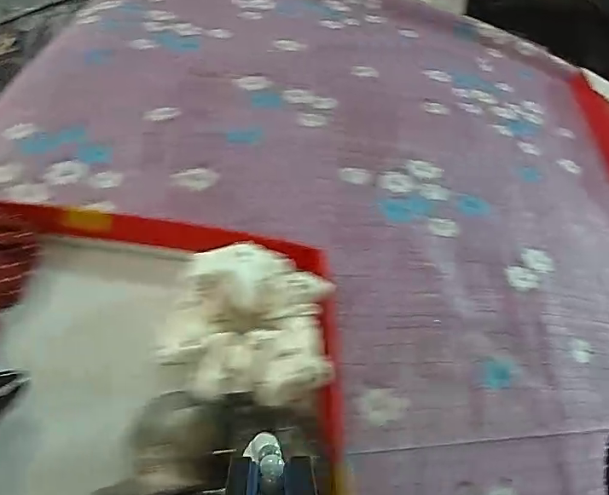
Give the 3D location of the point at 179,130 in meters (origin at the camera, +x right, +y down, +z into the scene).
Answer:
(-0.091, -0.089, 0.377)

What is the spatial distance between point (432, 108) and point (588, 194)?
7.26 inches

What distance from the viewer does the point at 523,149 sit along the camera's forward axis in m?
0.499

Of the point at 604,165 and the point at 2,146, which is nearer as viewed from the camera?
the point at 2,146

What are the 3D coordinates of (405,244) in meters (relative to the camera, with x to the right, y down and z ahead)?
(0.070, -0.003, 0.363)

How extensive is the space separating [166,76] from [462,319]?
0.995ft

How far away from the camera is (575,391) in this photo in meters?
0.325

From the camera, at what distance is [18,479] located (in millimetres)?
193

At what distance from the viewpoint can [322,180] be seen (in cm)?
38.1

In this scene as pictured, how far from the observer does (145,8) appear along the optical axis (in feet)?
1.585

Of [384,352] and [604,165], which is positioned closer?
[384,352]

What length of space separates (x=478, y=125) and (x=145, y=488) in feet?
1.479

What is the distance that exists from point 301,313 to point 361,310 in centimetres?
6.4

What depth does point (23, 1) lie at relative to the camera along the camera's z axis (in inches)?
43.43

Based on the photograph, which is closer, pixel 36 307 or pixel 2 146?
pixel 36 307

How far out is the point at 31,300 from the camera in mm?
250

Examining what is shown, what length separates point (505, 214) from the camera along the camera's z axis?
0.421 meters

